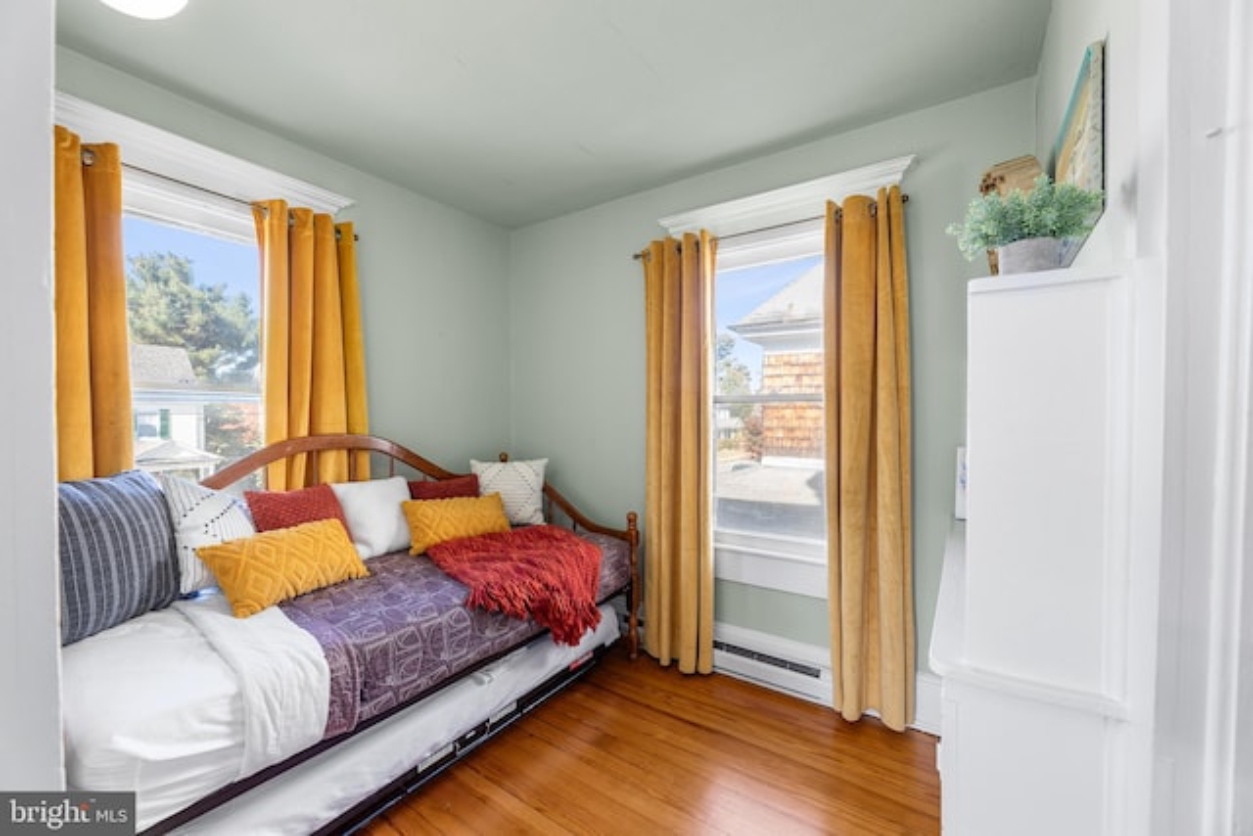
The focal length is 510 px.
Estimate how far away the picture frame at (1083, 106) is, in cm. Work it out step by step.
Opposite edges: (1089, 44), (1087, 188)
Real size ≈ 30.1 cm
Size in the image = √((1089 − 1087)² + (188 − 44)²) = 144 px
Distance from the camera = focal length × real size ÷ size in the image = 510 × 30.1 ÷ 144 = 106.6 cm
